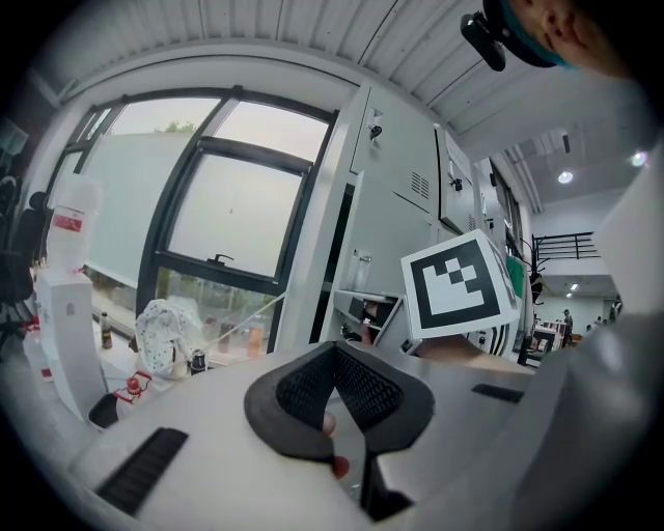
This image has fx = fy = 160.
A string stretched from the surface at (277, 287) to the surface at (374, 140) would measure 89.6 cm.
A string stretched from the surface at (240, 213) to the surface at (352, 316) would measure 99.5 cm.
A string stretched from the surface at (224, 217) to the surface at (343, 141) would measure 87.5 cm.
